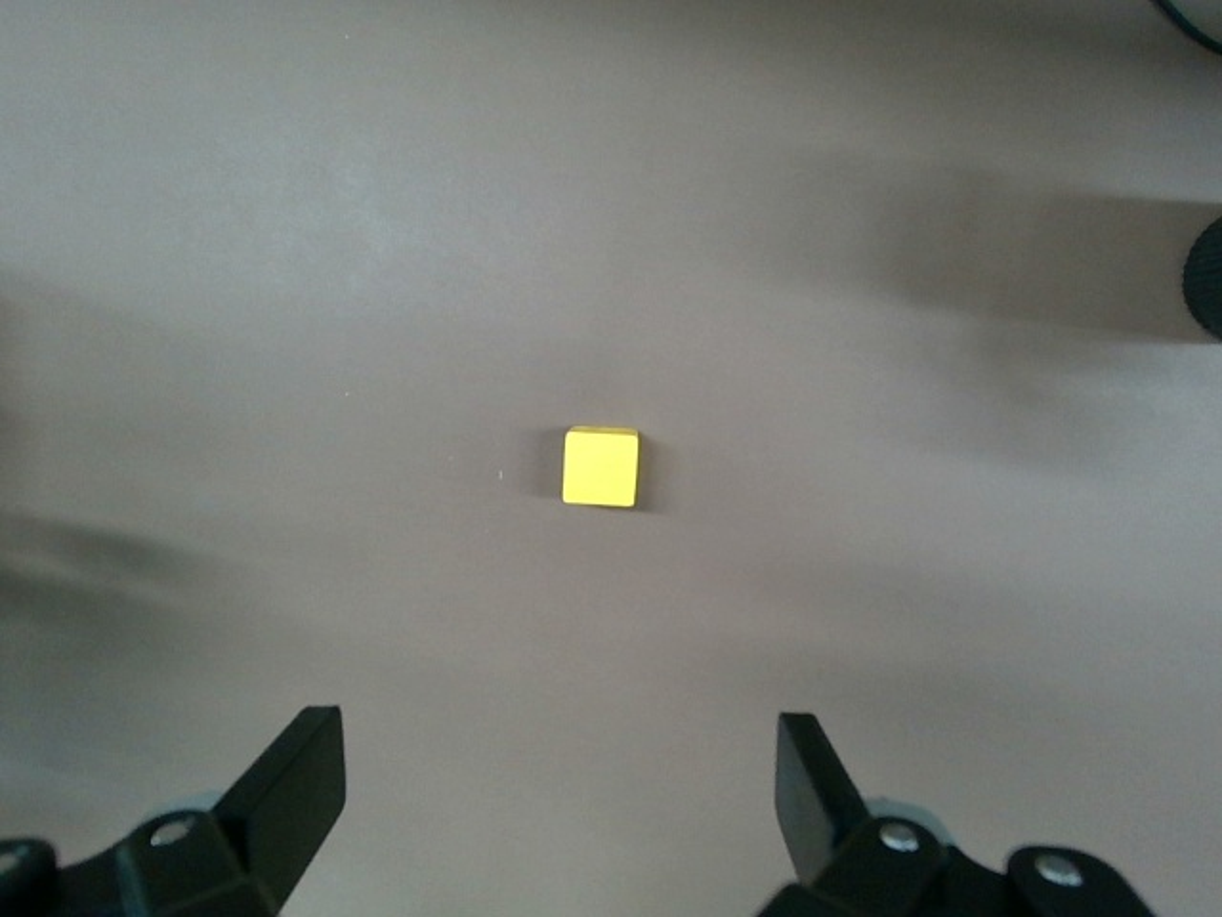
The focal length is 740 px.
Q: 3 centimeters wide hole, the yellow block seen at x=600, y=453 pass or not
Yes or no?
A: no
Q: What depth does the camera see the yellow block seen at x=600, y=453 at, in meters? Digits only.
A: 0.502
